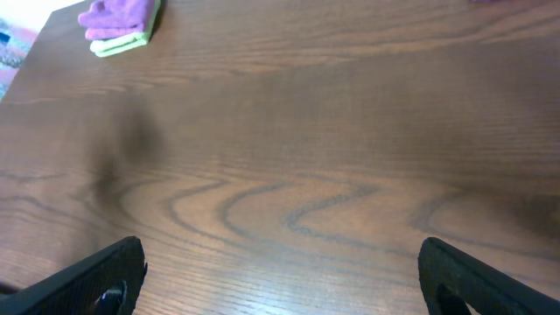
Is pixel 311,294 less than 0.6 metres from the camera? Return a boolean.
True
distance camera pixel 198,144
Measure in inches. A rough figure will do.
17 inches.
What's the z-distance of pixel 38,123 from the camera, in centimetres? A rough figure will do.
65 centimetres.
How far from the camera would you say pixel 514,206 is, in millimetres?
258 millimetres.
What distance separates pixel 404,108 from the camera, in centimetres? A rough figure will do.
33 centimetres.
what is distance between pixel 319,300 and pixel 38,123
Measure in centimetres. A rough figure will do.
73 centimetres.
